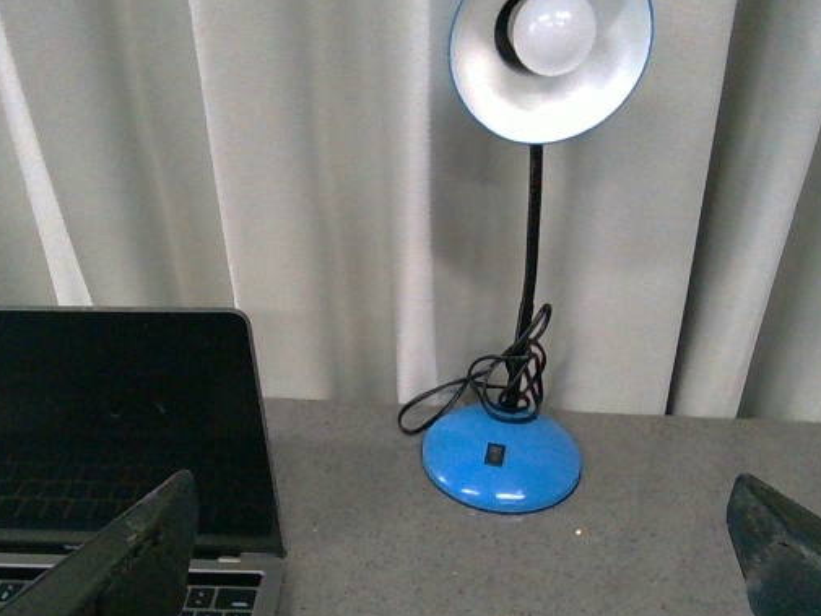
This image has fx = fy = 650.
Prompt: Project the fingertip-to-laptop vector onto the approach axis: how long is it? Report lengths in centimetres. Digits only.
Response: 25.0

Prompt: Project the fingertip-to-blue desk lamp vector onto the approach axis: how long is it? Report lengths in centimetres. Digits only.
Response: 33.3

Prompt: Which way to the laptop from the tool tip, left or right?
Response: left

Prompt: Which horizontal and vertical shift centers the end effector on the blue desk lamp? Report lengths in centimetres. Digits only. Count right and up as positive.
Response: [7.9, 3.4]

